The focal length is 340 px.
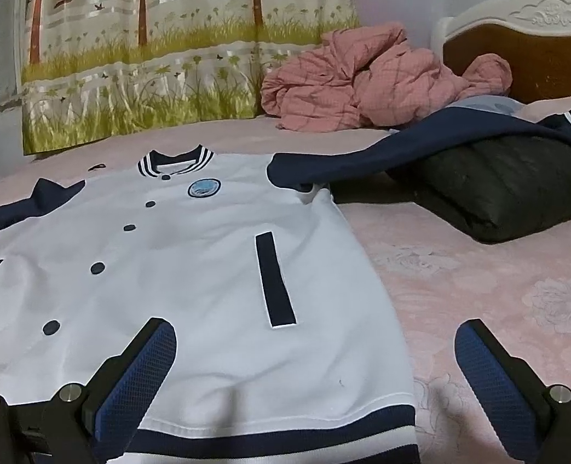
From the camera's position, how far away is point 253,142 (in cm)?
88.8

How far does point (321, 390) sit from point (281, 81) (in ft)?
3.771

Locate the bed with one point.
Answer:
(535, 292)

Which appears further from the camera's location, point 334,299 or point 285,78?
point 285,78

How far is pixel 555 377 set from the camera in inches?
5.69

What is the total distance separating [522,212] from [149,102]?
136.4cm

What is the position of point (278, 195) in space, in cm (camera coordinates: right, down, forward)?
(-1.0, -5.3, 49.3)

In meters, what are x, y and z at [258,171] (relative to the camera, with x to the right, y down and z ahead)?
(-0.051, -0.111, 0.615)

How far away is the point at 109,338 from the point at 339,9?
4.659 feet

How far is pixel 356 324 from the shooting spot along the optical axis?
20.9 cm

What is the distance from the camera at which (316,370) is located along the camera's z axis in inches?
7.15

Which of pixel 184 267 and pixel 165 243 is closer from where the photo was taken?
pixel 184 267

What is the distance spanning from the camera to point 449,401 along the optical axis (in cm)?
15.5

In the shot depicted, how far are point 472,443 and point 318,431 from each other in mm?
80

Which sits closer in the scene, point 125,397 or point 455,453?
point 125,397

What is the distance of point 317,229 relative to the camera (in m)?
0.333

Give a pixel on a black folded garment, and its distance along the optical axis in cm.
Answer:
(519, 193), 29.3 cm

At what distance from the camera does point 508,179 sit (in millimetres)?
302

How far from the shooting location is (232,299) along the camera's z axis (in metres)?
0.260
